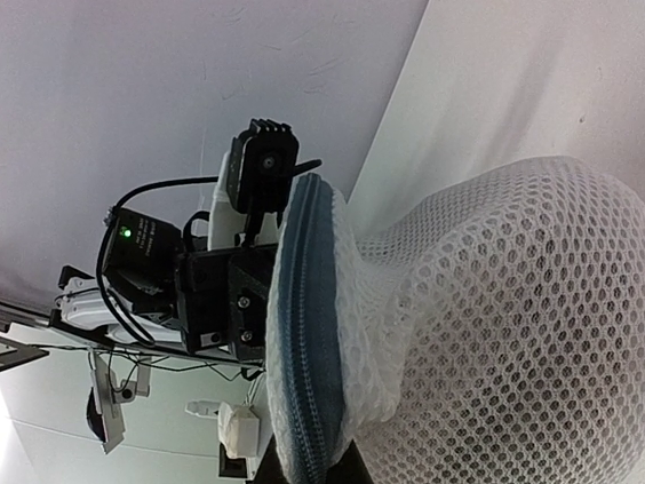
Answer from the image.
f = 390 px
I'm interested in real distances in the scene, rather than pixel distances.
How far is the spot at pixel [448, 93] located from the spot at pixel [157, 381]?
around 1.328 metres

Checking: how far is the spot at pixel [474, 467] from my camera right now?
around 0.108 metres

Which is farther away in this picture, the spot at pixel [1, 112] or the spot at pixel [120, 248]?
the spot at pixel [1, 112]

Tell me how far into the scene the spot at pixel [157, 381] sits, measured from the camera.
around 1.279 metres

Guess how far the spot at pixel [448, 93] is from the lens.
around 0.411 metres

Distance between the spot at pixel [342, 18] and the spot at pixel [259, 442] please
around 0.821 metres

From this vantage point, how far off is the spot at pixel [342, 18]?
around 0.488 metres

